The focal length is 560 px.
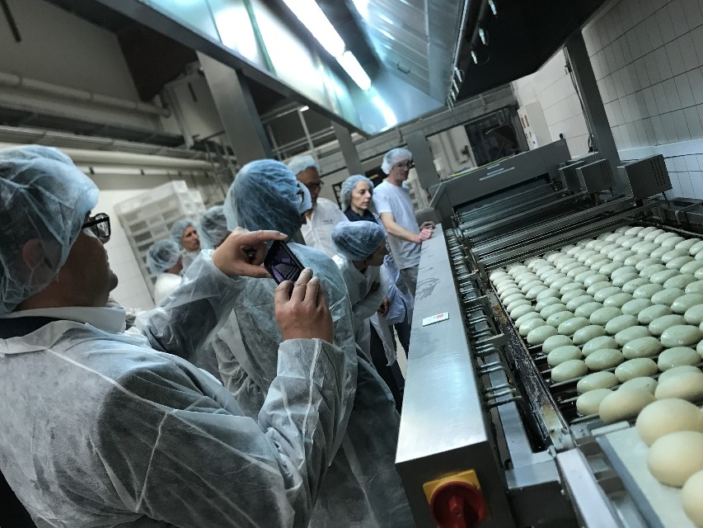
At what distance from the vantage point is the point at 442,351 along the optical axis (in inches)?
54.0

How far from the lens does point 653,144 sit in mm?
3833

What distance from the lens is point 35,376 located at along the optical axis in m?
1.01

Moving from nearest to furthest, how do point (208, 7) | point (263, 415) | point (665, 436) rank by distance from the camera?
point (665, 436)
point (263, 415)
point (208, 7)

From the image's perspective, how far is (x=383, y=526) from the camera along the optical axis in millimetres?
1810

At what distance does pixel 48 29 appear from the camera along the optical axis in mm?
6328

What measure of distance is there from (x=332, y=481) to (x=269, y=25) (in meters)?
2.20

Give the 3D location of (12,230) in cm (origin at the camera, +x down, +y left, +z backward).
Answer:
(-6, 63, -103)

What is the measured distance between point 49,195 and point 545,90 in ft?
20.5

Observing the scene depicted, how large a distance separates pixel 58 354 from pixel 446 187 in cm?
373

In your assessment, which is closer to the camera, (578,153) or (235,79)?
(235,79)

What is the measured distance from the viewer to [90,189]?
120 cm

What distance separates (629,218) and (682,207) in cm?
40

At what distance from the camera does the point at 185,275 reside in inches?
69.6

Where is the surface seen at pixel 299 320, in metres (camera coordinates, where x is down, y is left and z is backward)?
(0.12, 0.11, -1.20)

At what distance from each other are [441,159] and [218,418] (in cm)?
981

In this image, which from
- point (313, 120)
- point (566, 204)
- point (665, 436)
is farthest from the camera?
point (313, 120)

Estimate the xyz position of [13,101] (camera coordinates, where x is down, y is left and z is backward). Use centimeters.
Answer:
(-143, 298, -487)

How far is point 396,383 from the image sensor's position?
13.5 ft

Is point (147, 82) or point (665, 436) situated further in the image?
point (147, 82)

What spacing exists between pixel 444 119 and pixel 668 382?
5981mm

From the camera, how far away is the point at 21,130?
4.76 metres

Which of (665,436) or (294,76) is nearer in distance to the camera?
(665,436)
